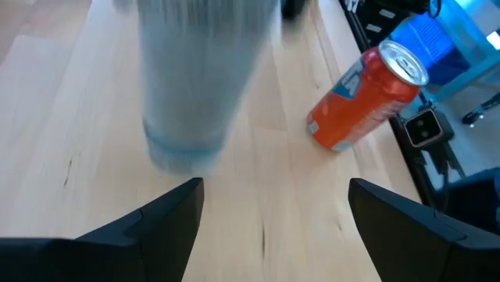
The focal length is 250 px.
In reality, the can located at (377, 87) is 2.4 inches wide.
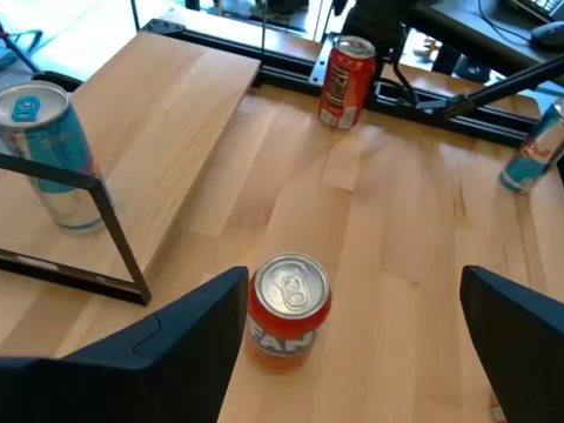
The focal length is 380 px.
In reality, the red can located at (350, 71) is 2.5 inches wide.
